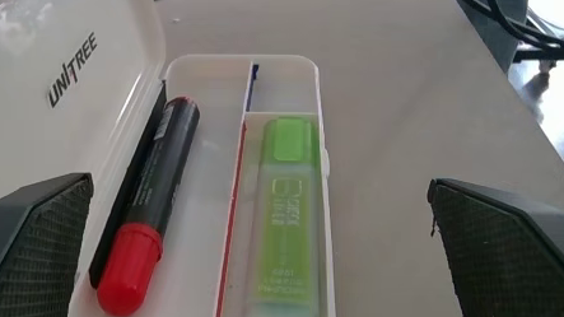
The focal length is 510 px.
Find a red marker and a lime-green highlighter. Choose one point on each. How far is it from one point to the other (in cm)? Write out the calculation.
Red marker: at (135, 252), depth ≈ 17.5 cm
Lime-green highlighter: at (283, 274), depth ≈ 17.1 cm
Offset across the image ≈ 5.1 cm
Depth offset = 17.5 - 17.1 = 0.4 cm
Straight-line distance = √(offset across the image² + depth offset²) = √(5.1² + 0.4²) = 5.1 cm
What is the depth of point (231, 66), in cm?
29.5
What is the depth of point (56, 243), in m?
0.083
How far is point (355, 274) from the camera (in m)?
0.202
